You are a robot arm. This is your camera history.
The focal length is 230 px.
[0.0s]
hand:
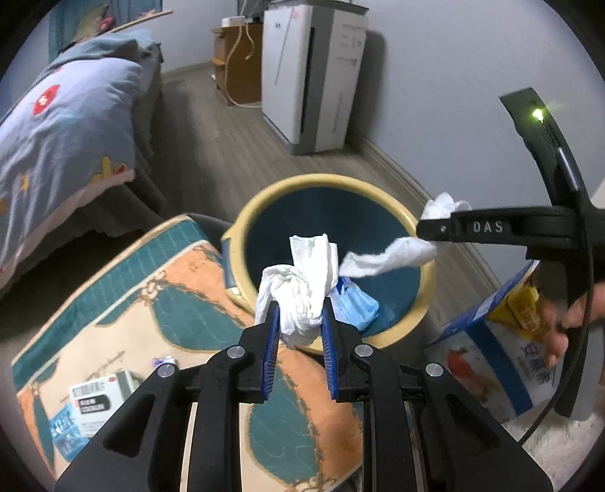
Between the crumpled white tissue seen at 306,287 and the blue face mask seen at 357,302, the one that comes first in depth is the crumpled white tissue.
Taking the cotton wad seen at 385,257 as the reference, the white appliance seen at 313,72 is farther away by 38 cm.
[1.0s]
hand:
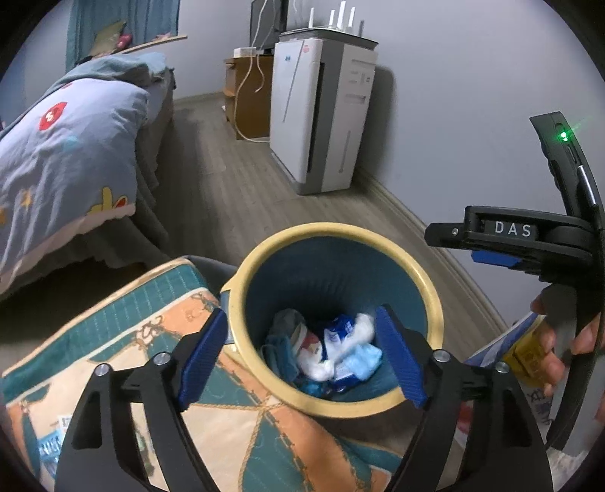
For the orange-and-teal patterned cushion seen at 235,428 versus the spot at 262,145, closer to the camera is the orange-and-teal patterned cushion seen at 235,428.
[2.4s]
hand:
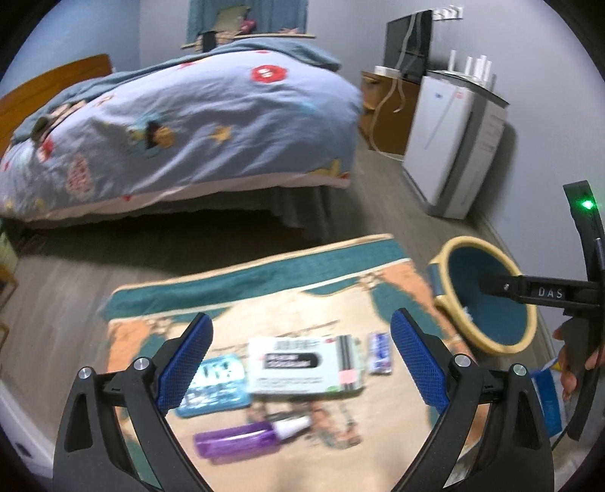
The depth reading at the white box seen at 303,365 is 24 cm.
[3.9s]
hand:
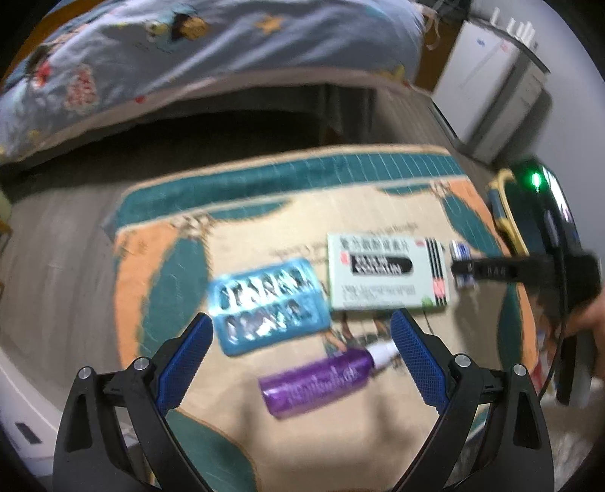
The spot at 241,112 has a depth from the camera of 67 cm.
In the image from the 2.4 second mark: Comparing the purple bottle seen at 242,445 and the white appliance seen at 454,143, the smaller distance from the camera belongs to the purple bottle.
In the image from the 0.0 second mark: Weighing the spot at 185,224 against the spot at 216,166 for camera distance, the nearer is the spot at 185,224.
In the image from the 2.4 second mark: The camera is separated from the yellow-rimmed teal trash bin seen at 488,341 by 24 cm.
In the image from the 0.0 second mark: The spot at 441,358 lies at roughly 40 cm from the camera.
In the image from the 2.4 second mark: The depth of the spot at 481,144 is 62 cm.
